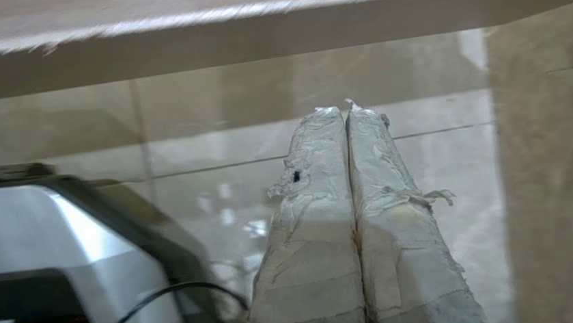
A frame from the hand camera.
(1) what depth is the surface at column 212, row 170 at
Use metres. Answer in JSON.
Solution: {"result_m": 0.687}
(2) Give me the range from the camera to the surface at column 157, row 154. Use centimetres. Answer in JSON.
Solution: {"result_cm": 68.0}
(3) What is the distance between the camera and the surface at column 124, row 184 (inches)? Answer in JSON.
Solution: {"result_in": 27.0}
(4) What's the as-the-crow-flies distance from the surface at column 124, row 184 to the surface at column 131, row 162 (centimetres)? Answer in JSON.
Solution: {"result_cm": 3.6}
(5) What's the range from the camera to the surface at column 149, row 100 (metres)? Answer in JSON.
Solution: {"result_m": 0.669}
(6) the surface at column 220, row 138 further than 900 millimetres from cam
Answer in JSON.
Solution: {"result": false}
